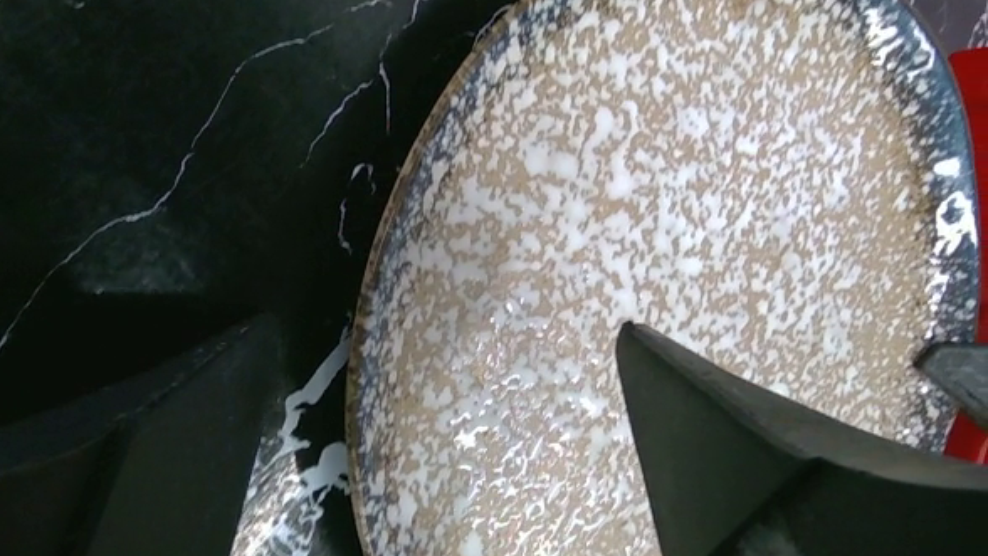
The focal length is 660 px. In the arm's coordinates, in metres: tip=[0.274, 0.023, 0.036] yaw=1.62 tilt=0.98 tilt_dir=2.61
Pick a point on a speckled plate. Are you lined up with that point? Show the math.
Speckled plate: at (706, 143)
Where the gripper would land if it went straight down: (403, 327)
Gap right in the image ≈ 0.105 m
Gap up in the image ≈ 0.050 m
Image right, in the arm's axes = (cos(yaw), sin(yaw)) = (cos(1.62), sin(1.62)) = (-0.049, 0.999)
Image up, in the arm's axes = (-sin(yaw), cos(yaw)) = (-0.999, -0.049)
Move = gap right * image right + gap up * image up = 0.105 * (-0.049, 0.999) + 0.050 * (-0.999, -0.049) = (-0.055, 0.102) m
New position = tip + move = (0.274, 0.023) + (-0.055, 0.102) = (0.219, 0.125) m
Length of the move = sqrt((-0.055)^2 + 0.102^2) = 0.116 m
Lined up (within 0.02 m)? 0.116 >= 0.02, so no
